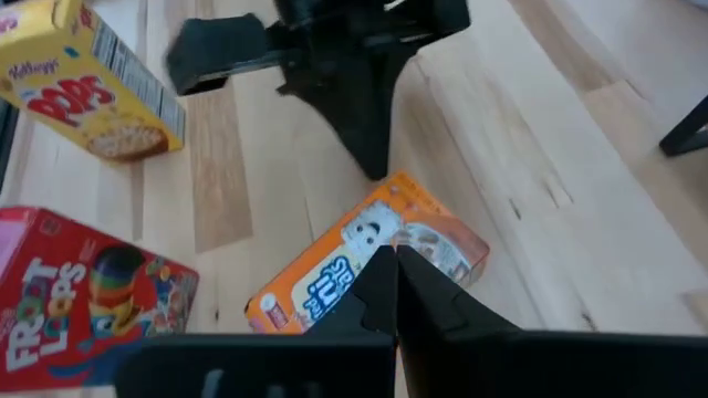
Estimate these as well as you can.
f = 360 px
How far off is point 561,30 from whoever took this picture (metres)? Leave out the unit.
0.300

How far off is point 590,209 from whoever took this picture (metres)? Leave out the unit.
0.230

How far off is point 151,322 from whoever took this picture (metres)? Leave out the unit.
0.213

